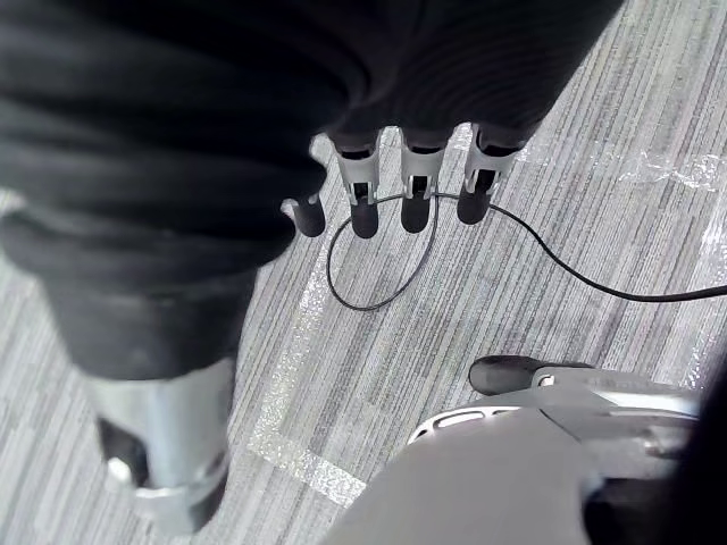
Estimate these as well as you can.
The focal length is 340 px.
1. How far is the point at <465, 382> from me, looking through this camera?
0.570 meters
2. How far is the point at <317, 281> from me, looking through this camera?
0.688 meters
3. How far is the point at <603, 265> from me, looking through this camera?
0.544 meters
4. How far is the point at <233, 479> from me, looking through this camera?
0.664 meters
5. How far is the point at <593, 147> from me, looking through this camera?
0.577 meters
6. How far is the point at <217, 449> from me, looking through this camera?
0.076 meters
